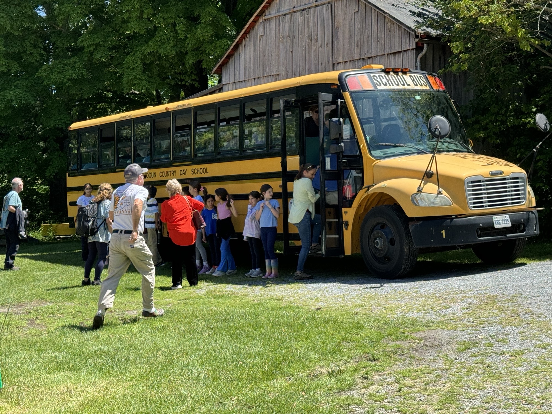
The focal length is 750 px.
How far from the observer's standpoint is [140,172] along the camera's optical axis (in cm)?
852

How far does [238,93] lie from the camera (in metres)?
13.6

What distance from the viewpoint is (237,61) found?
23.5 meters

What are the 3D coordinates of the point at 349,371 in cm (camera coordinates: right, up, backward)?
(57, -128, -585)

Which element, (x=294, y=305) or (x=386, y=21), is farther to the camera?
(x=386, y=21)

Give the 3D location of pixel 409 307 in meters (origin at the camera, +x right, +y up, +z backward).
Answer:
(1.44, -1.09, -8.14)

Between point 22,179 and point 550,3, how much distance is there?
1880cm

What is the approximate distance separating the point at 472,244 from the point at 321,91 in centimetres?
327

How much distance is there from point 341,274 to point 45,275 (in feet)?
18.3

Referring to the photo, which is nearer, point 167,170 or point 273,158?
point 273,158

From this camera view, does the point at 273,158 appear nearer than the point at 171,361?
No

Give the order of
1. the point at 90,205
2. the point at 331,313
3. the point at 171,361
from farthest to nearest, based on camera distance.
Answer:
the point at 90,205, the point at 331,313, the point at 171,361

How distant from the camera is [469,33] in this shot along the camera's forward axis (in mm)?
14211

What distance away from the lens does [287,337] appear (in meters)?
7.09

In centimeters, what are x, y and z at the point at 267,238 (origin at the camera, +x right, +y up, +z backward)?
(-14, -51, -1216)

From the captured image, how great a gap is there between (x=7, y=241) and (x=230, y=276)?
5320mm

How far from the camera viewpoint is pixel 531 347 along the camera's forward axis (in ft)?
19.9

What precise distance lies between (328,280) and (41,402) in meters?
6.21

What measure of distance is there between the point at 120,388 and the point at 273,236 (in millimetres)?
6522

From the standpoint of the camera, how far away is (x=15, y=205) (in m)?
15.2

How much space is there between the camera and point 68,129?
23.1 metres

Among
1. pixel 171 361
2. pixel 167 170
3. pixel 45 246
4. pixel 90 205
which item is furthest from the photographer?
pixel 45 246

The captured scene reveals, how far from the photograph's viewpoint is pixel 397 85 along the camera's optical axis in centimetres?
1160
